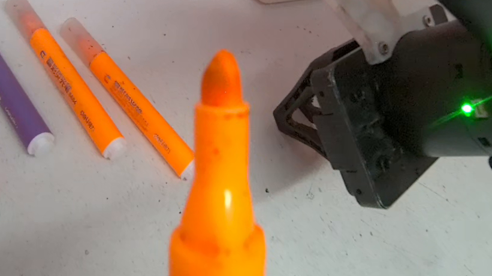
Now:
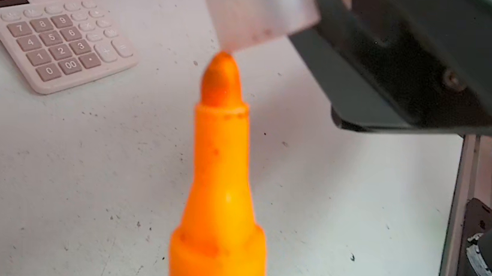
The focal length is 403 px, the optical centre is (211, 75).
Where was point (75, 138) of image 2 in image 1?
[291, 49]
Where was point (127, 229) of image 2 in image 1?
hidden
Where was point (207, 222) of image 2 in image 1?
moved
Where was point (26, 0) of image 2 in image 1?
out of view
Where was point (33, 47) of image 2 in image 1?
out of view
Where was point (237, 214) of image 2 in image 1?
moved
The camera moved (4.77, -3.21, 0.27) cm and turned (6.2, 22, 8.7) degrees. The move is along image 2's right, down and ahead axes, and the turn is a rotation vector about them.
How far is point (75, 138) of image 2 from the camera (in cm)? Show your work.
Same point in image 1: (291, 49)
Lens distortion: small
Corrected for the turn = (291, 49) rotated by (-6.2, -22, -8.7) degrees = (133, 93)
Parallax in x = 133 - 75 = 58 px
Pixels from centre = 133 - 211 = -78 px
Depth = (focal length * move right - pixels from centre * move ahead) / parallax = (403 * 4.77 - (-78) * 0.27) / 58 = (1922.31 - (-21.06)) / 58 = 1943.37 / 58 = 33.5 cm
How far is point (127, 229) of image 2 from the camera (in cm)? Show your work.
Same point in image 1: hidden, so can't triangulate
Depth by eye ~ 29.3 cm
